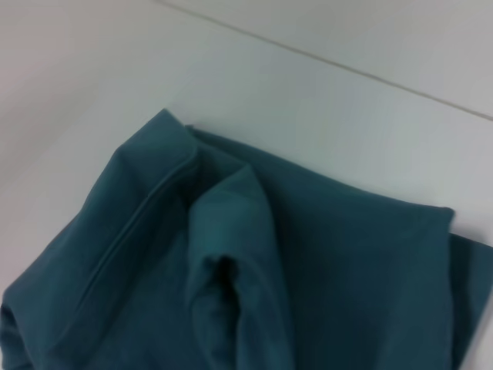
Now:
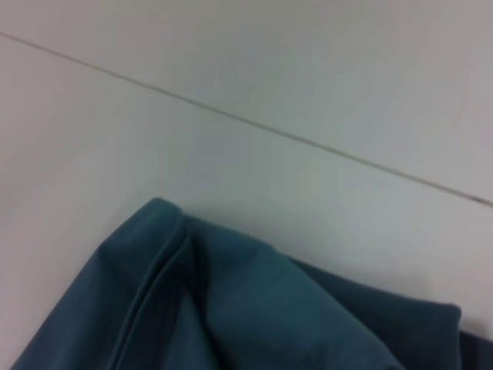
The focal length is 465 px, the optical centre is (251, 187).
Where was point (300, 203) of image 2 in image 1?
[335, 126]
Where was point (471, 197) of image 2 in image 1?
out of view
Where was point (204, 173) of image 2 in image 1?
[248, 97]
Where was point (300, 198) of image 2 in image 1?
[335, 121]
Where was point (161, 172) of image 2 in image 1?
[209, 94]
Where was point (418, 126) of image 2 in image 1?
[460, 57]
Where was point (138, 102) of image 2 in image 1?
[192, 30]
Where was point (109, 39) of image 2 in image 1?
out of view
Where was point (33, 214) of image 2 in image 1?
[98, 127]
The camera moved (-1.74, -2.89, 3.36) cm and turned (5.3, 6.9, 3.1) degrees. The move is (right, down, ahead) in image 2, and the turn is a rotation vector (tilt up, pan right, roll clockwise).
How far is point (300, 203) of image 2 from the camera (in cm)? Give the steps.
In image 1: (335, 126)
Lens distortion: small
Corrected for the turn = (335, 126) rotated by (-5.3, -6.9, -3.1) degrees = (276, 167)
Disparity in y = 167 − 203 = -36 px
Pixels from centre = 167 − 187 = -20 px
Depth = (focal length × move down − pixels from centre × move ahead) ÷ disparity = (465 × (-2.89) − (-20) × 3.36) ÷ (-36) = (-1343.85 − (-67.2)) ÷ (-36) = -1276.65 ÷ (-36) = 35.5 cm
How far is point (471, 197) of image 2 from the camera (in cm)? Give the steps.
In image 1: out of view, so can't triangulate
Depth ≈ 34.4 cm
